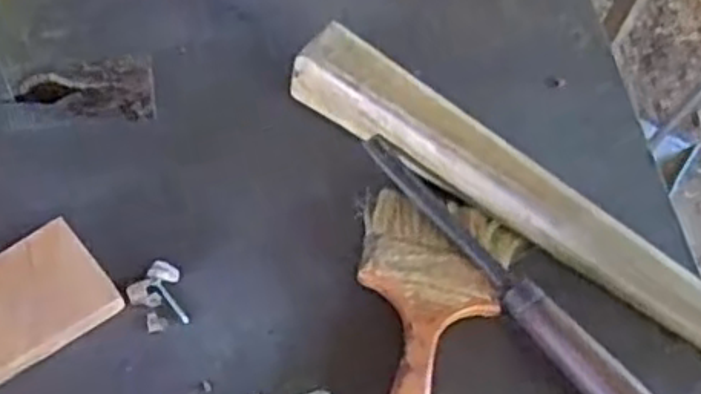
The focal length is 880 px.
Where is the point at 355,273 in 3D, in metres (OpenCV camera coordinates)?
(0.001, 0.049, 0.560)

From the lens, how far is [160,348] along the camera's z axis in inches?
20.78

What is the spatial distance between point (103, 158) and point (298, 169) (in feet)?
0.438

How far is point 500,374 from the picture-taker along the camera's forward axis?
1.783ft

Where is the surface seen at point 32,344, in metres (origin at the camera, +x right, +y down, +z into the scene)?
(-0.187, 0.087, 0.502)

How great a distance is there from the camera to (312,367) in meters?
0.536

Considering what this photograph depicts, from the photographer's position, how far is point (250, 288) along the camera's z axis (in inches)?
22.02

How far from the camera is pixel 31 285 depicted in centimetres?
51.6

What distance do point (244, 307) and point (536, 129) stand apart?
0.250m

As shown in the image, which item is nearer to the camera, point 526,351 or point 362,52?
point 526,351

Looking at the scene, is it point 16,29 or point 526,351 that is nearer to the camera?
point 526,351

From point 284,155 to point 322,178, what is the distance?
3.2 cm

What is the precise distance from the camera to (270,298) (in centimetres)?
55.8

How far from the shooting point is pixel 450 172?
0.581 metres

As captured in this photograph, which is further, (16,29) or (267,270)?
(16,29)

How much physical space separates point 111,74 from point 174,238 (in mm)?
145

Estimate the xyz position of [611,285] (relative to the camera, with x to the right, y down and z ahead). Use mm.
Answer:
(161, 56, 572)

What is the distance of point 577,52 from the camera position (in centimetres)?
68.2

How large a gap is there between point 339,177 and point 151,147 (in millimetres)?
132

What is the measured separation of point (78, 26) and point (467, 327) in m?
0.364

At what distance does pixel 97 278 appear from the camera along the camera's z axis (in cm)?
52.6
